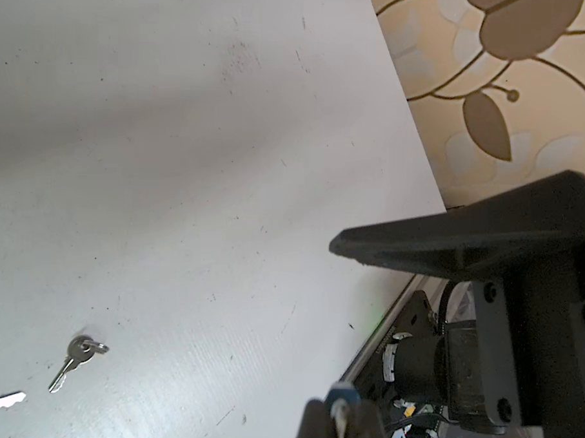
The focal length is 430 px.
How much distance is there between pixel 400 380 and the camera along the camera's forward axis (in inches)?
17.08

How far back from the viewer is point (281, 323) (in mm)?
382

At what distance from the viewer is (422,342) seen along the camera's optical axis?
16.73 inches

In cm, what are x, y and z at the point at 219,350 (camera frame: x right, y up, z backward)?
(-5.1, -9.1, -33.9)

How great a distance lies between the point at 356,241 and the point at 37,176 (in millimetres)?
224

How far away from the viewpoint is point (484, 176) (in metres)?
0.648

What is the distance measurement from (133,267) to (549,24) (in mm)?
557

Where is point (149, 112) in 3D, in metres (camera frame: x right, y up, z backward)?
(-0.102, 0.075, -0.328)

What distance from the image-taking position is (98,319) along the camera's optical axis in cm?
28.5

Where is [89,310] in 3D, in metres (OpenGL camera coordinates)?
(-0.120, -0.050, -0.283)

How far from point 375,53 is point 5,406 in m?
0.506

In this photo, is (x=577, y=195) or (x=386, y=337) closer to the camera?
(x=577, y=195)

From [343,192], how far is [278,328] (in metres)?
0.158

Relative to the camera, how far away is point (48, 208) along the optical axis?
275 mm

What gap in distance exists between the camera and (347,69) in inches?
20.00

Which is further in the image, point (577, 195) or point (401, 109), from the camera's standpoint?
point (401, 109)

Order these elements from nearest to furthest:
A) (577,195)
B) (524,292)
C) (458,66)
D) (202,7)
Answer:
(577,195) → (524,292) → (202,7) → (458,66)

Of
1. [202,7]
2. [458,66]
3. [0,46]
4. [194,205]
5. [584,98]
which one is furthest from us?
[458,66]

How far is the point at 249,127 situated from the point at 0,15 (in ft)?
0.602

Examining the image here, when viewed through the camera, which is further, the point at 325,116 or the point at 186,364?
the point at 325,116

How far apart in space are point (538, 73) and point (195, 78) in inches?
18.20

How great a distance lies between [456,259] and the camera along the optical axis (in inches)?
5.91

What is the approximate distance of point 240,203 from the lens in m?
0.371
